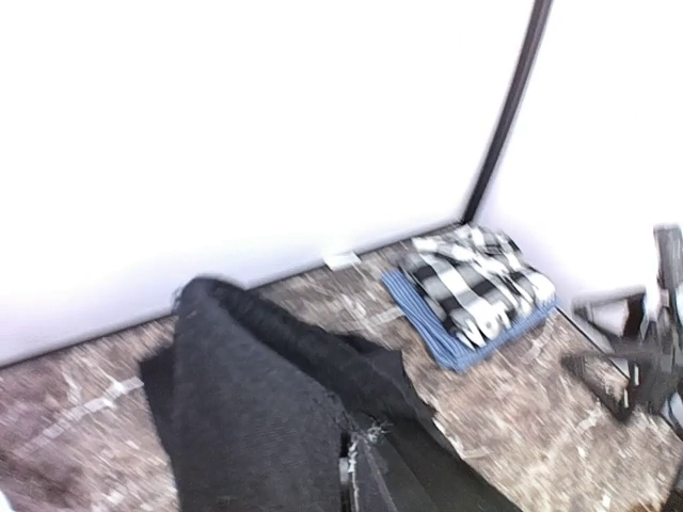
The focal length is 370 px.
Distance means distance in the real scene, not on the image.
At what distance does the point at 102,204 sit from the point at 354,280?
0.414m

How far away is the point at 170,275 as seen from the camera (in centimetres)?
50.5

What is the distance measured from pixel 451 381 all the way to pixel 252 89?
0.478 metres

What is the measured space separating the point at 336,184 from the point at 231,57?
0.896ft

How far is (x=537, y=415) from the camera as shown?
0.457 m

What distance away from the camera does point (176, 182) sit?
0.425 m

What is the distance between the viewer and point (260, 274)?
2.013 feet

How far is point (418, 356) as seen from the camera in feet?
1.714

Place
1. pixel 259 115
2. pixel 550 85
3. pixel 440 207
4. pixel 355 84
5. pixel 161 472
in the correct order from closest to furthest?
pixel 161 472, pixel 259 115, pixel 355 84, pixel 550 85, pixel 440 207

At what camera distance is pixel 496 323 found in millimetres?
512

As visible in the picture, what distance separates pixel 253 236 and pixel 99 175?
0.252m

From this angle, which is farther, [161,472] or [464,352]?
[464,352]

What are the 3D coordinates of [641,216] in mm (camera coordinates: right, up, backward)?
(569, 76, -502)

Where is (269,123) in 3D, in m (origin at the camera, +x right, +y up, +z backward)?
(-0.080, 0.173, -0.446)

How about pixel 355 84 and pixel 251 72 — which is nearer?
pixel 251 72

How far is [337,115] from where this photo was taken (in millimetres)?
493

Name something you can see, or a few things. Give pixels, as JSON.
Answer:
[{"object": "black cloth", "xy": [245, 405]}]

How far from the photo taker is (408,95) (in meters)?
0.536
